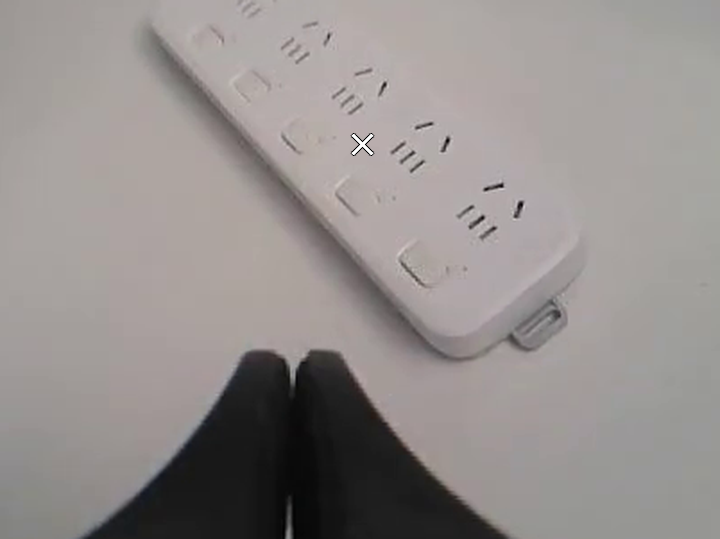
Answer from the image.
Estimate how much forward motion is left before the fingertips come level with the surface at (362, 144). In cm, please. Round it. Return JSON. {"estimate_cm": 24}
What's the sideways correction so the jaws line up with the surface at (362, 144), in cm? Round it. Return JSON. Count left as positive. {"left_cm": -3}
